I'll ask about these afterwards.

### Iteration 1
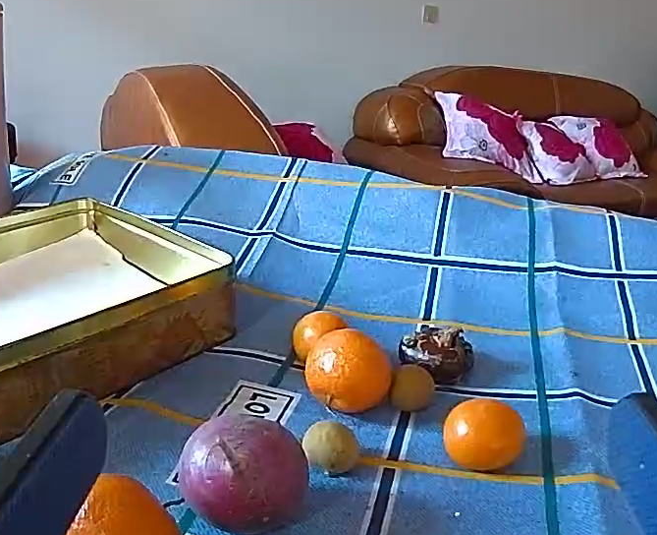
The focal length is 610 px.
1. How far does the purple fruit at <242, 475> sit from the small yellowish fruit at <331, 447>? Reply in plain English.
Around 0.065 m.
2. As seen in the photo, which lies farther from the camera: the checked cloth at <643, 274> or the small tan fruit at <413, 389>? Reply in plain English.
The checked cloth is further away.
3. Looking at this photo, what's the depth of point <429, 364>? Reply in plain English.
0.348 m from the camera.

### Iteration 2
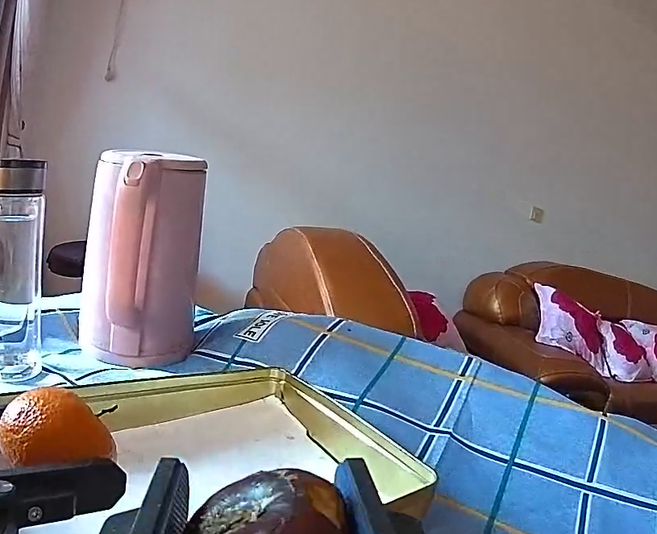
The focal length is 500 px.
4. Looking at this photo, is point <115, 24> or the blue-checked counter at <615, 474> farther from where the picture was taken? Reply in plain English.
Point <115, 24>, I'd say.
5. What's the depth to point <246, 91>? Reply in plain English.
Around 2.453 m.
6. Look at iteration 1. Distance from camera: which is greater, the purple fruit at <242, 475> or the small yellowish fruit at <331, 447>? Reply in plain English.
The small yellowish fruit is further away.
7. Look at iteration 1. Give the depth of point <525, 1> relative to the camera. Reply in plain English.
About 3.068 m.

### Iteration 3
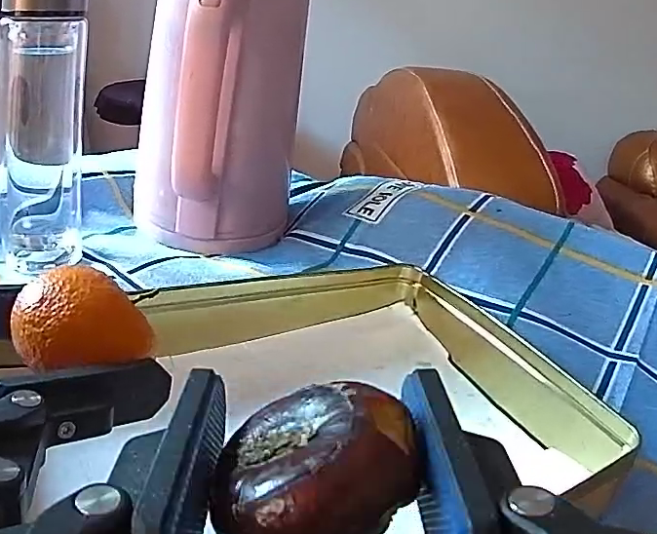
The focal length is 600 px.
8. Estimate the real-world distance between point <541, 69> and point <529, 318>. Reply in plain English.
It comes to 2.346 m.
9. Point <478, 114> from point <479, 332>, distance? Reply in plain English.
Close to 1.133 m.

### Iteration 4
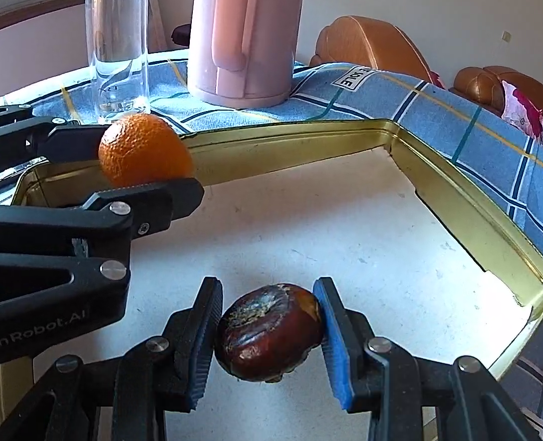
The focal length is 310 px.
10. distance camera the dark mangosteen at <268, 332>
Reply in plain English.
0.086 m from the camera.
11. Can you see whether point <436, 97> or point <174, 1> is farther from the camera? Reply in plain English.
point <174, 1>
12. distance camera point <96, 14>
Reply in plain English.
The depth is 0.204 m.

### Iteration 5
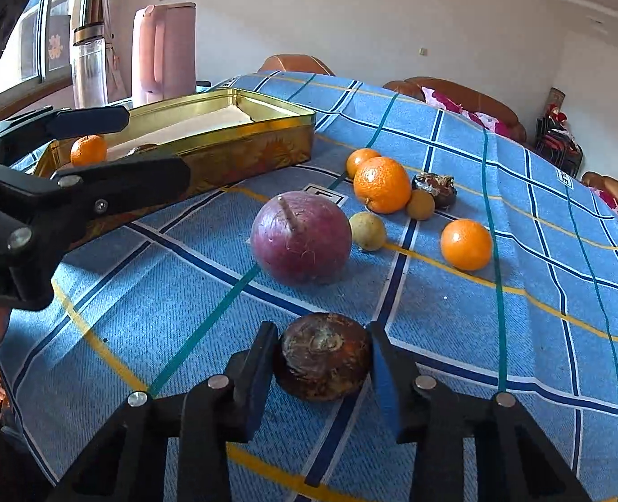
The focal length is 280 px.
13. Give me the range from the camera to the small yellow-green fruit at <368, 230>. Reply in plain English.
About 0.174 m.
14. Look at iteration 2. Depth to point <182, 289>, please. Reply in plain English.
That's 0.526 m.
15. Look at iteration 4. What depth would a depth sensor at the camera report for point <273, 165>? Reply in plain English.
Around 0.226 m.
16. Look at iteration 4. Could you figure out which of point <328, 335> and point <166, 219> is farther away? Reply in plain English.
Probably point <166, 219>.
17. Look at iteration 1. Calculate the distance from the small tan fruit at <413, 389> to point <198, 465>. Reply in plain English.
approx 0.140 m
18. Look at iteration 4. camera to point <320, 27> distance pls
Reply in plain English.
It's roughly 1.975 m from the lens.
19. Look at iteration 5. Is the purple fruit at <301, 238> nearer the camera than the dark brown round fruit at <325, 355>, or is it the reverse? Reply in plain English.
The dark brown round fruit sits closer.
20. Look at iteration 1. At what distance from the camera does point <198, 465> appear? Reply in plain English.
I'd say 0.221 m.
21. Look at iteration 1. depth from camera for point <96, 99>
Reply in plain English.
I'd estimate 2.436 m.
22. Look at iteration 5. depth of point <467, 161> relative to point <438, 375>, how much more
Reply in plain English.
0.198 m, approximately.
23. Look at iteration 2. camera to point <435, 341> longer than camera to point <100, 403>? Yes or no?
yes
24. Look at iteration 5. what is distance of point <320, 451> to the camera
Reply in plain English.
Roughly 0.088 m from the viewpoint.
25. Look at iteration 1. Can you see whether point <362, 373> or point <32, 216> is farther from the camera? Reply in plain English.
Point <32, 216> is farther.
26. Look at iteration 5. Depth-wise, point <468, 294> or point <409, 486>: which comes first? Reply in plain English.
Point <409, 486> is in front.
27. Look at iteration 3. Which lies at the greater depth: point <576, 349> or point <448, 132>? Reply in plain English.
Point <448, 132>, I'd say.
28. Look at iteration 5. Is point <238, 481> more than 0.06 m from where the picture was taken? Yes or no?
yes
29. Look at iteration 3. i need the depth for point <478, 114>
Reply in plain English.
It's 1.368 m away.
